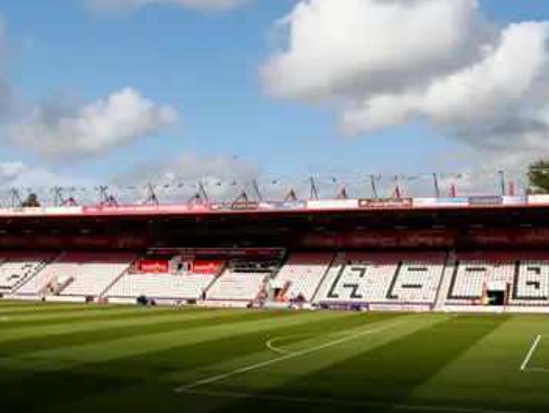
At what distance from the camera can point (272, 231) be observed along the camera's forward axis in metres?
59.0

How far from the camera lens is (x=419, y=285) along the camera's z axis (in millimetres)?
50143

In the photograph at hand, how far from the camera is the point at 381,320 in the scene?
37.0 m

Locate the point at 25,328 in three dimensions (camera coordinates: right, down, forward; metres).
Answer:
(-10.37, 5.06, 28.62)

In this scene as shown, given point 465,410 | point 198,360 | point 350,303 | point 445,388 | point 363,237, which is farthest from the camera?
point 363,237

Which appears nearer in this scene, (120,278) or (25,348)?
(25,348)

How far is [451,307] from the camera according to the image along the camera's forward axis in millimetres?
46865

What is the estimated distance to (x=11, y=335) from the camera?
25.3 m

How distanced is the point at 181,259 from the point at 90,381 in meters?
44.0

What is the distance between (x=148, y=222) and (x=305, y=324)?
99.4ft

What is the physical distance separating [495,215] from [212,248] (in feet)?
76.9

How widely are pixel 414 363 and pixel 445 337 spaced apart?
8611mm

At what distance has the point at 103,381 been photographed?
1589cm

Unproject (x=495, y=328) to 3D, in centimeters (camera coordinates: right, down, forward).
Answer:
(1014, 557, 3251)

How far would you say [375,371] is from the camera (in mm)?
17895

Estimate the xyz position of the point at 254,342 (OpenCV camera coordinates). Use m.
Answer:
(-0.73, 4.80, 24.71)

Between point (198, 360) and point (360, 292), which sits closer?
point (198, 360)

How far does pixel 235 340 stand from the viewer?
25141mm

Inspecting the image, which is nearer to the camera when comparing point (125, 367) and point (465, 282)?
point (125, 367)

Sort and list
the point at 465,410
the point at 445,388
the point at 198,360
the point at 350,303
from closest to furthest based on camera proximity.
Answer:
the point at 465,410 → the point at 445,388 → the point at 198,360 → the point at 350,303

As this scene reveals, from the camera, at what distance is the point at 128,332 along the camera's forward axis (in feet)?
90.0

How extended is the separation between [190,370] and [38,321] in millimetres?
17096

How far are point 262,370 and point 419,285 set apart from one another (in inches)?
1343
